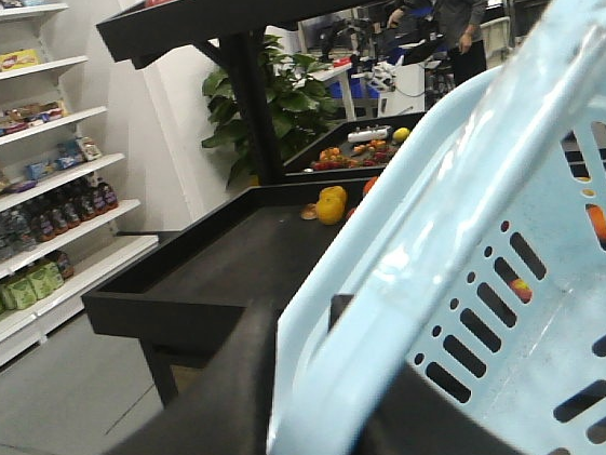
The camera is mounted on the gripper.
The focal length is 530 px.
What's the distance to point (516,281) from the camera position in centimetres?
34.4
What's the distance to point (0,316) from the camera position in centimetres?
277.2
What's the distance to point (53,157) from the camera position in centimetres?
319.8
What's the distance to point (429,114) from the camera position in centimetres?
26.9
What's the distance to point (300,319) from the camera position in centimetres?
24.3
